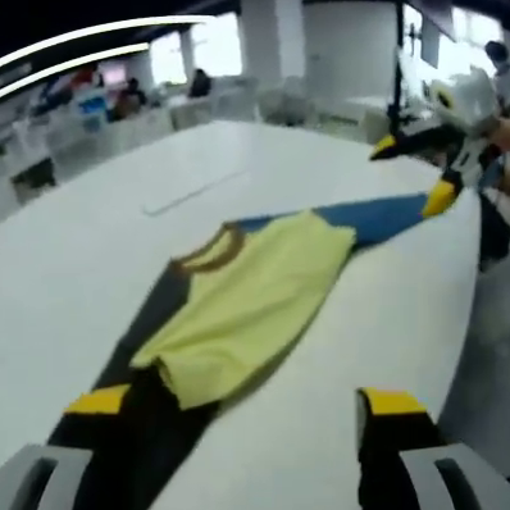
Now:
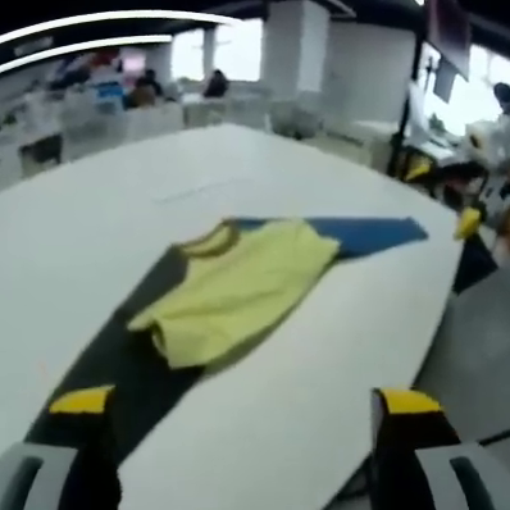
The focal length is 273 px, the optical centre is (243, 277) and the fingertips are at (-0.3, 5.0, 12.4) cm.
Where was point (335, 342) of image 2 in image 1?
[363, 350]
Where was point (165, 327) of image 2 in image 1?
[171, 362]
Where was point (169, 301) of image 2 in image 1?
[173, 329]
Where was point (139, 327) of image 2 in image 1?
[142, 364]
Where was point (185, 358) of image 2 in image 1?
[197, 395]
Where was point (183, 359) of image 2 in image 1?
[195, 398]
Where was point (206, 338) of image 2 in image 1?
[219, 369]
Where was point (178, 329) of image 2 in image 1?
[186, 362]
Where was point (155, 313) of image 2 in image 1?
[158, 345]
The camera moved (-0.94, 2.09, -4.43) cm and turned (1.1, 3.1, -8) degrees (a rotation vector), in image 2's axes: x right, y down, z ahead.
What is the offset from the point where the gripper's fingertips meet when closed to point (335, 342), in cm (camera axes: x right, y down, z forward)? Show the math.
In image 1: (363, 350)
Lens distortion: too large to triangulate
Depth by eye ≈ 31.9 cm
Right of the camera ≈ 11.4 cm
Down from the camera ≈ 8.1 cm
From the fingertips = (right, down, depth) - fingertips = (11.4, 8.1, 31.9) - (-0.3, 5.0, 12.4) = (11.7, 3.1, 19.5) cm
Between the fingers? no
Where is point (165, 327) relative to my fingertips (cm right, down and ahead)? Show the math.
In image 1: (171, 362)
Lens distortion: too large to triangulate
Depth by eye ≈ 26.7 cm
Right of the camera ≈ -7.9 cm
Down from the camera ≈ 5.0 cm
From the fingertips = (right, down, depth) - fingertips = (-7.9, 5.0, 26.7) - (-0.3, 5.0, 12.4) = (-7.6, 0.0, 14.3) cm
Between the fingers? no
